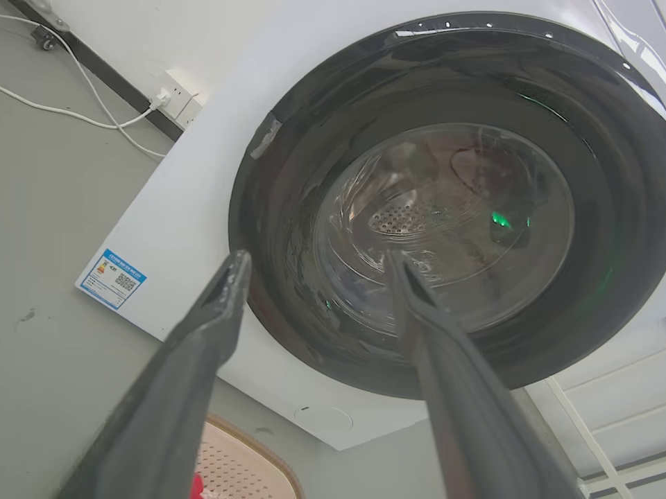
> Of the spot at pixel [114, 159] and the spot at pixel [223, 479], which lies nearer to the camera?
The spot at pixel [223, 479]
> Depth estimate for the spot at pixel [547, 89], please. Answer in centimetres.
30.9 centimeters
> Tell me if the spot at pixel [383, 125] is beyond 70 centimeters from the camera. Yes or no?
No
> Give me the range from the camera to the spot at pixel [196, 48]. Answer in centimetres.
89.4 centimeters
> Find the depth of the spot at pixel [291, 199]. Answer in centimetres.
39.5 centimeters
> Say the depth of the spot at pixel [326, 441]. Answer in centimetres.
74.3 centimeters
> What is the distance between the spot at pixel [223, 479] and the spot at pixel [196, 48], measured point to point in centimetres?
100.7 centimeters
